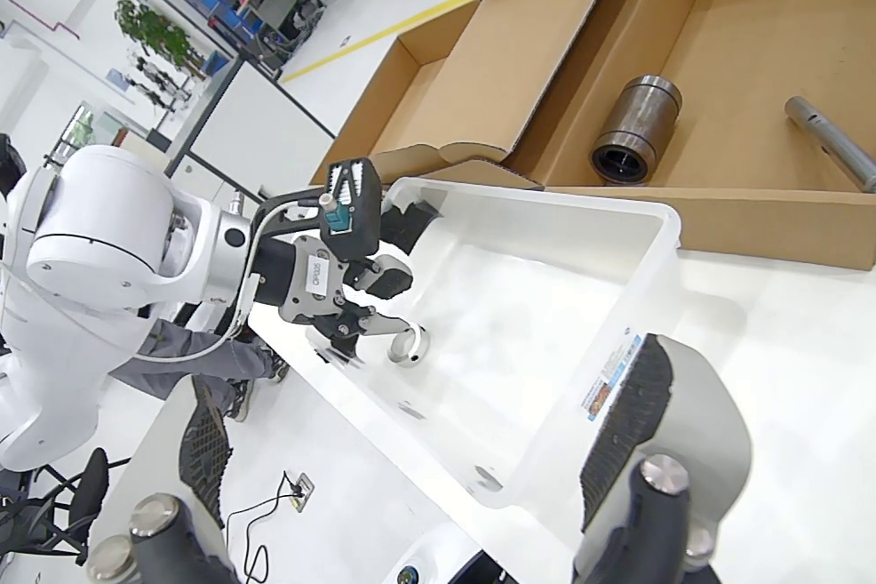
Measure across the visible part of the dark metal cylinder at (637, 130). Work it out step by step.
Real size: about 5.6 cm
Endpoints: (608, 115), (667, 146)
Size in the image = sqrt((667 - 608)^2 + (146 - 115)^2) = 67 px
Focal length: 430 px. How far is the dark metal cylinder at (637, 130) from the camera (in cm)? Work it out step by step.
Distance from the camera = focal length * real size / size in the image = 430 * 5.6 / 67 = 35.9 cm
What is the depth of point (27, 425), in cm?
34.2
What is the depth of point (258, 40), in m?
4.90
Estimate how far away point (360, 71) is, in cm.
316.0
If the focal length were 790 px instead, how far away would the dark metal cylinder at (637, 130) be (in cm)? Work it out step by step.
Distance from the camera = focal length * real size / size in the image = 790 * 5.6 / 67 = 66.0 cm
